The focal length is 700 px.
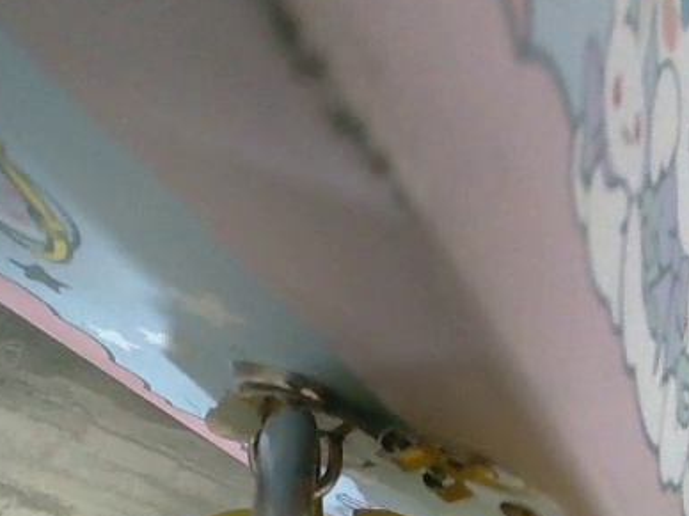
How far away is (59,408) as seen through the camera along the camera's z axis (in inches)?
4.53

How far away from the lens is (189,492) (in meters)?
0.141

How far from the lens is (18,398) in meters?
0.109

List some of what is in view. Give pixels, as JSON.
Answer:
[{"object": "pale blue cartoon tin", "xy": [464, 128]}]

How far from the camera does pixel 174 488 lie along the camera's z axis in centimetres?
13.8
